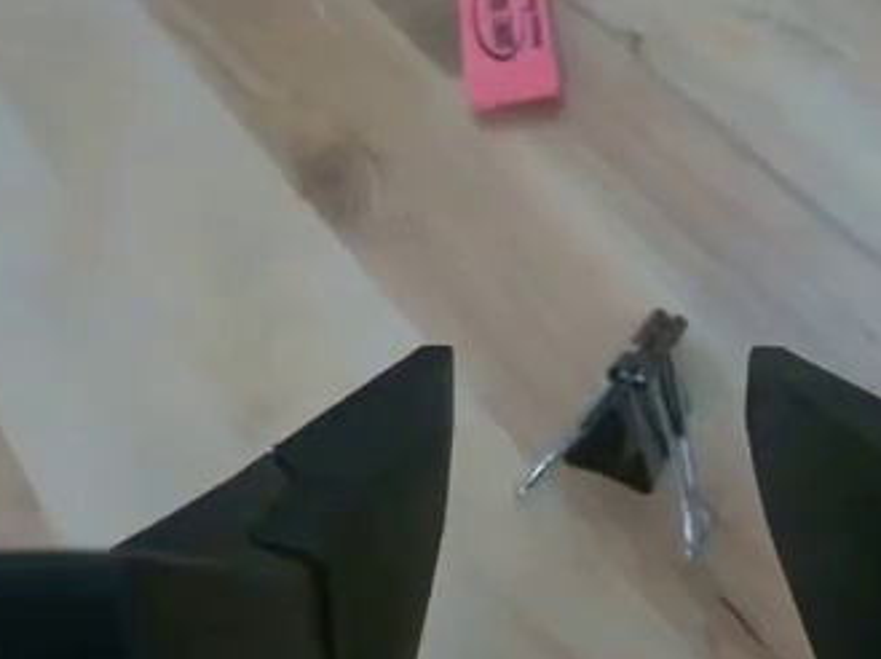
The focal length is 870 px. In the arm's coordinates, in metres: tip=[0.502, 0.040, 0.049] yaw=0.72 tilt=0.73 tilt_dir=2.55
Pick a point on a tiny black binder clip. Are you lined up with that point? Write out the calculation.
Tiny black binder clip: pixel (630, 427)
Going straight down, the gripper lands at: (632, 411)
Gap right in the picture: about 0.000 m
Gap up in the picture: about -0.003 m
Picture right, in the arm's axes = (cos(yaw), sin(yaw)) = (cos(0.72), sin(0.72)) = (0.752, 0.659)
Picture up, in the arm's axes = (-sin(yaw), cos(yaw)) = (-0.659, 0.752)
Move = gap right * picture right + gap up * picture up = 0.000 * (0.752, 0.659) + (-0.003) * (-0.659, 0.752) = (0.002, -0.002) m
Target = tip + move = (0.502, 0.040) + (0.002, -0.002) = (0.504, 0.038) m
Distance to move = sqrt(0.002^2 + (-0.002)^2) = 0.003 m
Lined up (within 0.02 m)? 0.003 < 0.02, so yes
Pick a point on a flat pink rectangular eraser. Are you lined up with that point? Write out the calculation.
Flat pink rectangular eraser: pixel (510, 17)
Going straight down, the gripper lands at: (632, 411)
Gap right in the picture: about -0.027 m
Gap up in the picture: about 0.091 m
Picture right, in the arm's axes = (cos(yaw), sin(yaw)) = (cos(0.72), sin(0.72)) = (0.752, 0.659)
Picture up, in the arm's axes = (-sin(yaw), cos(yaw)) = (-0.659, 0.752)
Move = gap right * picture right + gap up * picture up = -0.027 * (0.752, 0.659) + 0.091 * (-0.659, 0.752) = (-0.080, 0.051) m
Target = tip + move = (0.502, 0.040) + (-0.080, 0.051) = (0.422, 0.091) m
Distance to move = sqrt((-0.080)^2 + 0.051^2) = 0.095 m
Lined up (within 0.02 m)? 0.095 >= 0.02, so no
